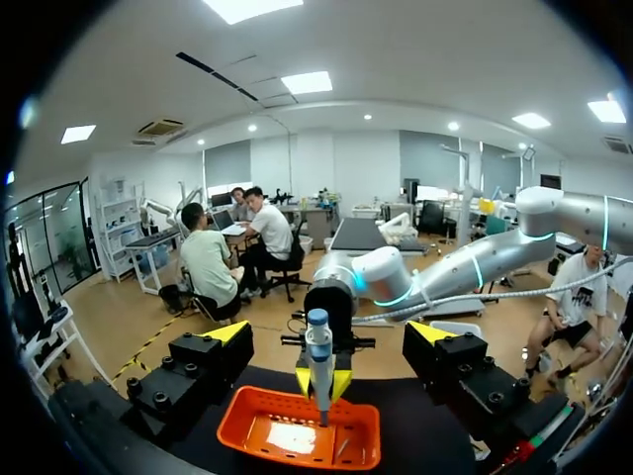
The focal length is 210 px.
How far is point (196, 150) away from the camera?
458.1cm

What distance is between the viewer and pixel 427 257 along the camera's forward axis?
3.247 metres

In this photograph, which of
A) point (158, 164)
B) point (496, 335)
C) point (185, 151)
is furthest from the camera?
point (185, 151)

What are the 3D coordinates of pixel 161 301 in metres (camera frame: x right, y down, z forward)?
(-2.173, 0.709, 2.084)

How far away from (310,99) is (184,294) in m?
3.393

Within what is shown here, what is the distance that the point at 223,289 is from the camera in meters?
1.346

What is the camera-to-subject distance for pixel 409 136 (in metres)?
4.281

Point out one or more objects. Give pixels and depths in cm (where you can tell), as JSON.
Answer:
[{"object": "orange basket", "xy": [252, 435]}, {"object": "pipette", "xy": [318, 358], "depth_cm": 16.8}]

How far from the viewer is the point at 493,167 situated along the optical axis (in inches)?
158.65

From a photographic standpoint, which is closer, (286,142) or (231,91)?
(231,91)

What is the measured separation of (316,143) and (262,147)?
1418 millimetres

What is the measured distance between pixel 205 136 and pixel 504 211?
6125mm

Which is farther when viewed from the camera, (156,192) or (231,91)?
(156,192)

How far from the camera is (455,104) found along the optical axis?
234.0cm

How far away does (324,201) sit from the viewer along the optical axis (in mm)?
3655

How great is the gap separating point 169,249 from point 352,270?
502.1 cm

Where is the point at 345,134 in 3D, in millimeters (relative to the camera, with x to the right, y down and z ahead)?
(462, -2679, 4426)

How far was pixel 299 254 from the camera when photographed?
222.3 cm
